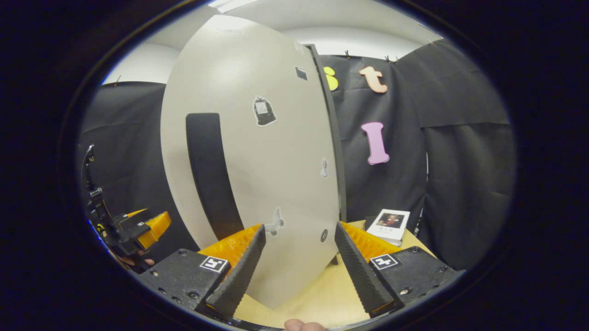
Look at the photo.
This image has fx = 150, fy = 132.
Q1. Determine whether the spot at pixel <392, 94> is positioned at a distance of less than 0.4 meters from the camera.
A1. Nope.

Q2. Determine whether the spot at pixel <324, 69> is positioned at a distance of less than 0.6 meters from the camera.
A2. Nope.

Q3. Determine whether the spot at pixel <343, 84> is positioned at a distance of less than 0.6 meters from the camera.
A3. Nope.

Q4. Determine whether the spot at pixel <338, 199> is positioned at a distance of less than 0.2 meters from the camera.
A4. Nope.

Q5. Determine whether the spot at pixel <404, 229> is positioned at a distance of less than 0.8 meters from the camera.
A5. Yep.

